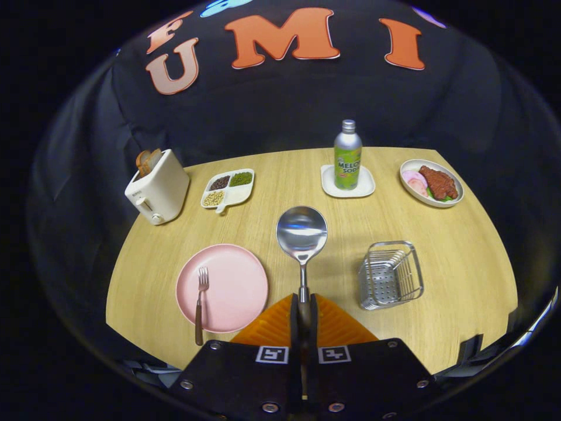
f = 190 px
the depth at the pink plate at 235,275 (m)? Number only. -> 0.351
the depth at the metal spoon at 301,233 (m)? Number only. -> 0.148
the depth at the brown-handled fork at 200,303 (m)? Number only. -> 0.301
the depth at the toaster at 157,186 (m)? Number only. -> 0.428
the depth at the wooden table at 452,245 (m)? Number only. -> 0.279
